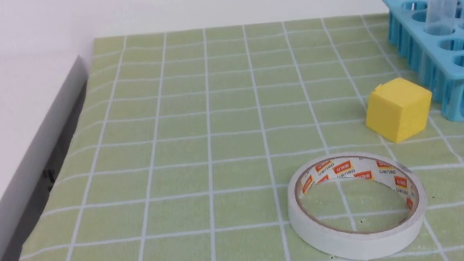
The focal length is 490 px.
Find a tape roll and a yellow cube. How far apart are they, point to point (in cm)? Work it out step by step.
Tape roll: at (358, 246), depth ≈ 31.1 cm
Yellow cube: at (399, 104), depth ≈ 39.4 cm
Offset in the image plane ≈ 11.6 cm
Depth offset = 39.4 − 31.1 = 8.3 cm
Distance = √(offset in the image plane² + depth offset²) = √(11.6² + 8.3²) = 14.3 cm
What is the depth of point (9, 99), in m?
0.552
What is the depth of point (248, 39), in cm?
60.2
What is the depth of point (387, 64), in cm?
53.1
